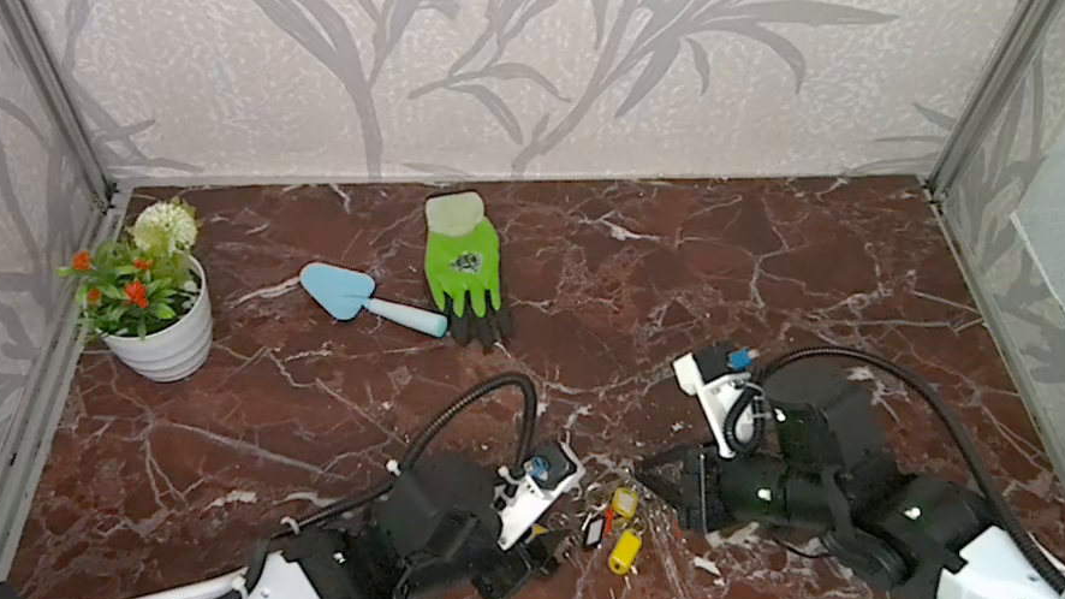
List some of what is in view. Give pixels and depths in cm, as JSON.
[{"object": "potted flower plant", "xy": [143, 294], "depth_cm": 91.8}, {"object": "green work glove", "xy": [463, 253], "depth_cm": 113.5}]
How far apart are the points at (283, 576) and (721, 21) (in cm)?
82.2
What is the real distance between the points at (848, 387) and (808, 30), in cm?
63.2
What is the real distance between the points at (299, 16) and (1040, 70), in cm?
89.8
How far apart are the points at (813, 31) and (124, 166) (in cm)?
93.8
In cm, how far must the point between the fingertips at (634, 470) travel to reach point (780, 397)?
19.8
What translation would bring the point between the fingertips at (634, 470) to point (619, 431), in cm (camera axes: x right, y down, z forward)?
1.9, 0.4, 20.7
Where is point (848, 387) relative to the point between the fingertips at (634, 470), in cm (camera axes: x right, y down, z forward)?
11.8, -9.8, -17.4
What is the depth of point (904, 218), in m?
1.195
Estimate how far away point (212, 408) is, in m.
1.008
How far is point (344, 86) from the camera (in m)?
1.151
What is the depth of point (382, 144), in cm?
122.7
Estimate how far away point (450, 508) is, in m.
0.614
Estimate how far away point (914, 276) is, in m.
1.133
